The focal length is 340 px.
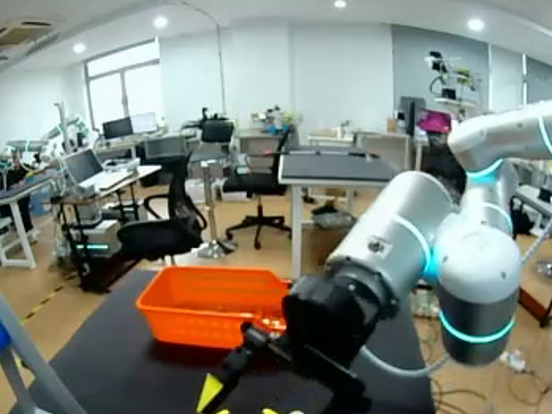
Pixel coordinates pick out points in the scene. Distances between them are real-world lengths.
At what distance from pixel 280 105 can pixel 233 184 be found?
2.763m

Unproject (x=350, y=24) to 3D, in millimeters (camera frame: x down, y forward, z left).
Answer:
(-2891, 4582, -1171)

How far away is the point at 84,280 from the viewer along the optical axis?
2.171 meters

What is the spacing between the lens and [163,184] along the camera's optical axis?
197.45 inches

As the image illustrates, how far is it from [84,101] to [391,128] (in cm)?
539.3

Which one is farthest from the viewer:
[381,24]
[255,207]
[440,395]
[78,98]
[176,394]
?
[78,98]

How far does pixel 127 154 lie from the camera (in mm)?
5192

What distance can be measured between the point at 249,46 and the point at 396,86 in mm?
2283

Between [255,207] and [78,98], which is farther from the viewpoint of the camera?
[78,98]

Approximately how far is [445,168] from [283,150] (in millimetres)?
2540

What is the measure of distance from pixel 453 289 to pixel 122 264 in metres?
2.662

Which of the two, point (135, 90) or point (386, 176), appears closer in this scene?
point (386, 176)

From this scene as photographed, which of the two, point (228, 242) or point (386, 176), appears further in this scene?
point (228, 242)

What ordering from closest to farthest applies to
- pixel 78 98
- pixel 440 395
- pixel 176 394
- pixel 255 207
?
pixel 176 394 < pixel 440 395 < pixel 255 207 < pixel 78 98

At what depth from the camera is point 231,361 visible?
28.9 cm

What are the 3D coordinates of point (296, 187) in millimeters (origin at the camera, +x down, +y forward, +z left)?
(-113, 1899, -116)

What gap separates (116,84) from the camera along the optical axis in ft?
18.072

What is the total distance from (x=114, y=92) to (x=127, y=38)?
1249 mm

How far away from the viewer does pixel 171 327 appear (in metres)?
0.540

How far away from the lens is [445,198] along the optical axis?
1.288ft

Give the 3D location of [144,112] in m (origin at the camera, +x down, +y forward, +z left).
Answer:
(-1.801, 5.607, 2.275)

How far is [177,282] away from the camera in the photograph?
2.158 feet

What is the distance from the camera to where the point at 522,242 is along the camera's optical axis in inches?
117.05
